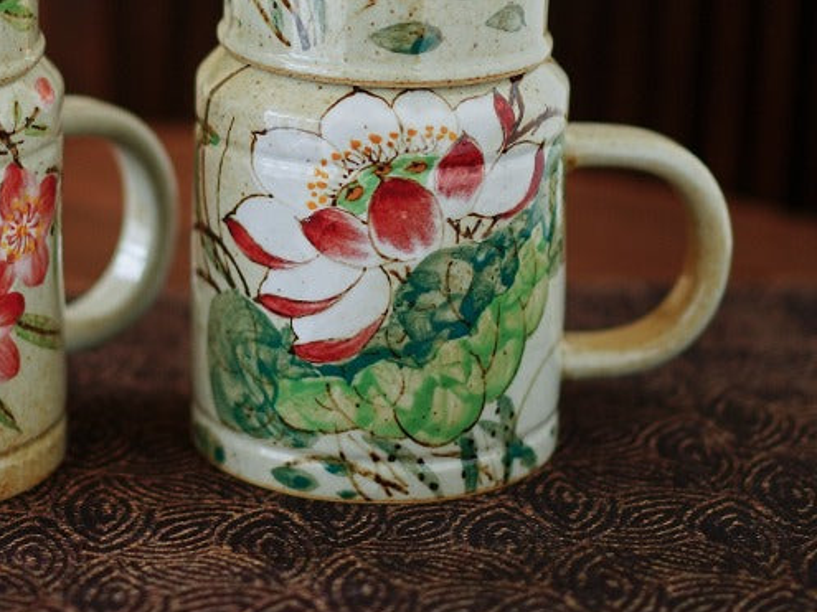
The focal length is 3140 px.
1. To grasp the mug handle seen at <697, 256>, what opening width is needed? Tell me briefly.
The mug handle seen at <697, 256> measures 4.2 centimetres across.
